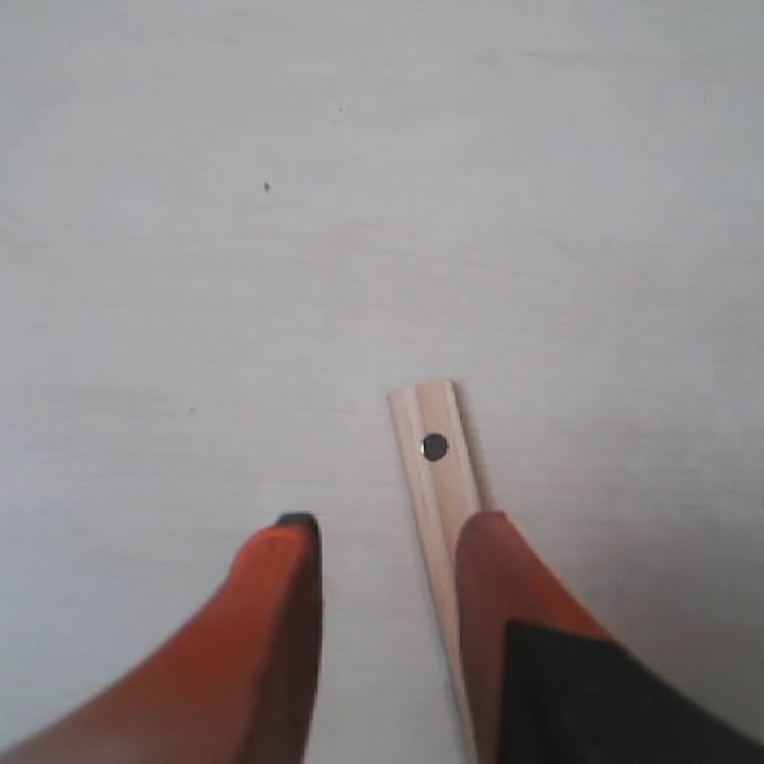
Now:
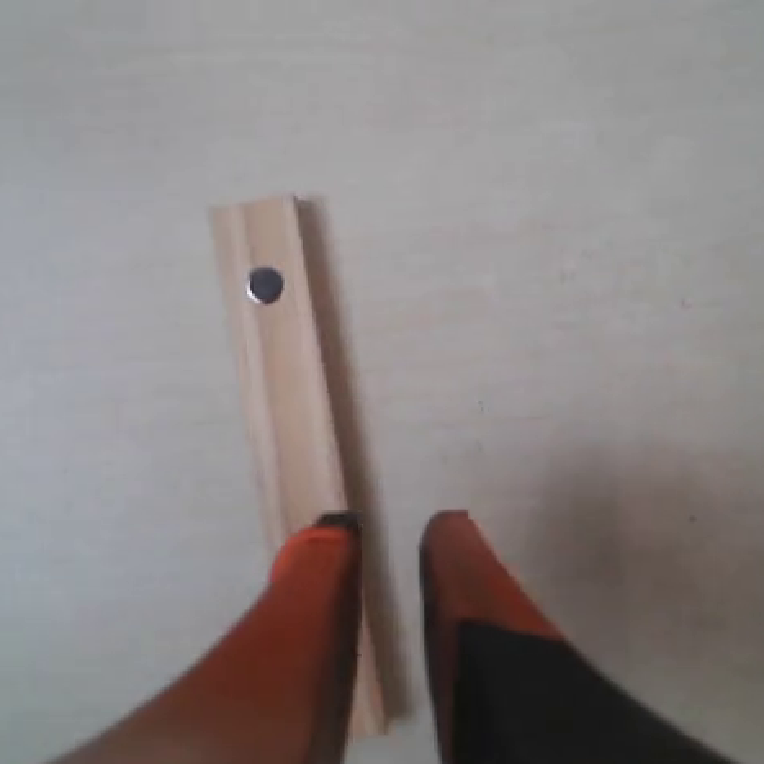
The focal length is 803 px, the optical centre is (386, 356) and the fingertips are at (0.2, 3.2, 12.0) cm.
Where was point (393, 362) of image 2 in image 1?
[543, 514]
